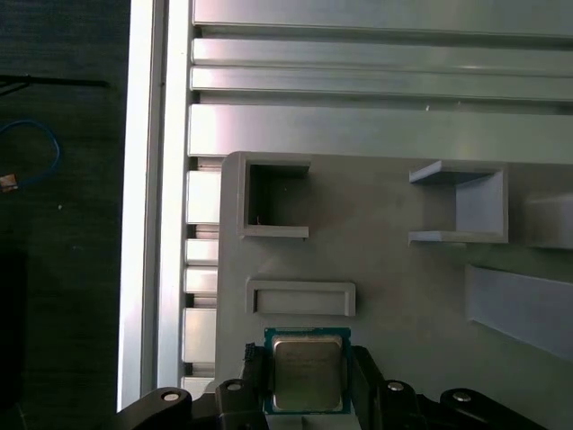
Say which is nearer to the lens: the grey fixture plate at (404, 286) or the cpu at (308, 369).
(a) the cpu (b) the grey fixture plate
(a)

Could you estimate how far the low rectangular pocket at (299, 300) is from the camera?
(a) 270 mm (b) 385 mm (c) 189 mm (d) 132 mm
(c)

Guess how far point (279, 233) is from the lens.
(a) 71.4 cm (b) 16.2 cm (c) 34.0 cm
(b)

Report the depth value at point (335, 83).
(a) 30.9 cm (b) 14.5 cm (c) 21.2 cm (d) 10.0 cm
(c)

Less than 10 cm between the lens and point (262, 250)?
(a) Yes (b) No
(b)

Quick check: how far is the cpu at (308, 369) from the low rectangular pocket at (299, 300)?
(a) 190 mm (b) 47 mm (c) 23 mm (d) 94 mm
(b)

